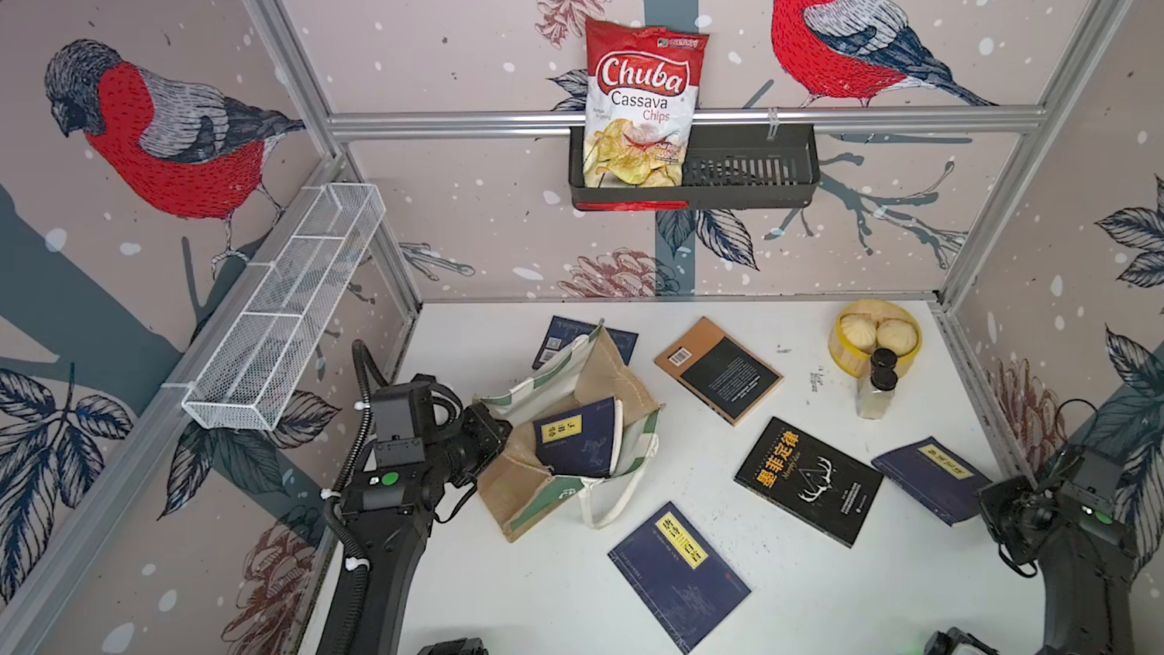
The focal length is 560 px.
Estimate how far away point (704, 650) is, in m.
0.79
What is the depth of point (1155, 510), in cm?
76.0
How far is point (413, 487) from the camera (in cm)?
54.2
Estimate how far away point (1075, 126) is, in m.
0.92
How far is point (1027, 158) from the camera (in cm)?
98.9
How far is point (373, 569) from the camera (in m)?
0.48
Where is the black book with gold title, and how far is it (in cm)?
(835, 493), 92.5 cm
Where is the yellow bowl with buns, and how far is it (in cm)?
(859, 329), 109.5 cm
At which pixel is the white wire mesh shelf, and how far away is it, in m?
(291, 280), 0.832 m
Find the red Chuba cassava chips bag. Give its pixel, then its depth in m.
(642, 80), 0.839 m
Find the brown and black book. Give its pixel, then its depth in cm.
(705, 358), 111.5 cm
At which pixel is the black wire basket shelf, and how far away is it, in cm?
(751, 166), 95.8 cm
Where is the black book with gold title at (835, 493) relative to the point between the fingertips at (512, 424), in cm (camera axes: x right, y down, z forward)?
50.0, 13.0, 11.9
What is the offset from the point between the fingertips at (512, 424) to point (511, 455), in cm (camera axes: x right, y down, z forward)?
1.1, 3.5, -4.8
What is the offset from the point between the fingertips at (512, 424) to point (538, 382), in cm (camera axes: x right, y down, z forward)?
3.6, -6.0, 0.5
